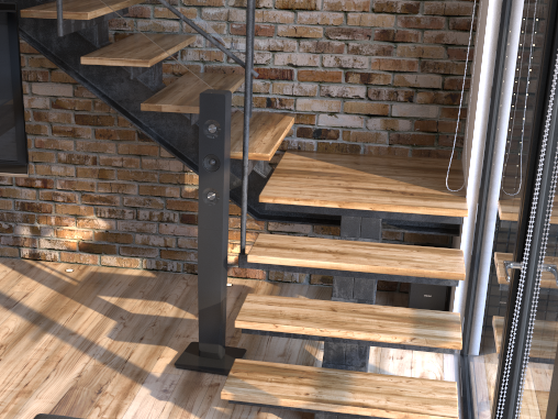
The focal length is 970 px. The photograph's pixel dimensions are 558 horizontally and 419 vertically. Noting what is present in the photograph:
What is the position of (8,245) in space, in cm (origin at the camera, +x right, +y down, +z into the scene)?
(-155, 20, 548)

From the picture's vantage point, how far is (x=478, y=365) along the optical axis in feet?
12.2

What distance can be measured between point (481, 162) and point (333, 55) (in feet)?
3.45

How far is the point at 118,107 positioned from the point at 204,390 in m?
1.45

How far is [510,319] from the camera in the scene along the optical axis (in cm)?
275

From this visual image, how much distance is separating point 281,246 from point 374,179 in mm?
649

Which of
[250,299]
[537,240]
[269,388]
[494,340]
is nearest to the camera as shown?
[537,240]

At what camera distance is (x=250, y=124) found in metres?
4.75

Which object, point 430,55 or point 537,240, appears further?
point 430,55

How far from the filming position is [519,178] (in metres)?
2.99

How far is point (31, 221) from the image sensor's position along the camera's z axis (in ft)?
17.8

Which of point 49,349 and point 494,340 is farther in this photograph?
point 49,349

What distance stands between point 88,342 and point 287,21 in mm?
1854

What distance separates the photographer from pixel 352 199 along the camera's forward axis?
4.23 meters

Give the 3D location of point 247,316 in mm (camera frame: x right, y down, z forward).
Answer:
(-126, 429, 3902)

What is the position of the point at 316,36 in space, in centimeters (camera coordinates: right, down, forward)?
(18, -85, 492)

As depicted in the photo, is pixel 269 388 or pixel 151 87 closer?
pixel 269 388

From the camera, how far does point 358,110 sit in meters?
5.00

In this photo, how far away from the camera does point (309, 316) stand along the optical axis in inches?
155

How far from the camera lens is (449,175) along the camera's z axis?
4.68 metres

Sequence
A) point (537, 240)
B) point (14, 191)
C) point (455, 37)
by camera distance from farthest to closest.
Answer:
point (14, 191) → point (455, 37) → point (537, 240)

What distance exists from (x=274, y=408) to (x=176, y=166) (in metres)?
1.73

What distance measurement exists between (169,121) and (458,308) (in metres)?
1.60
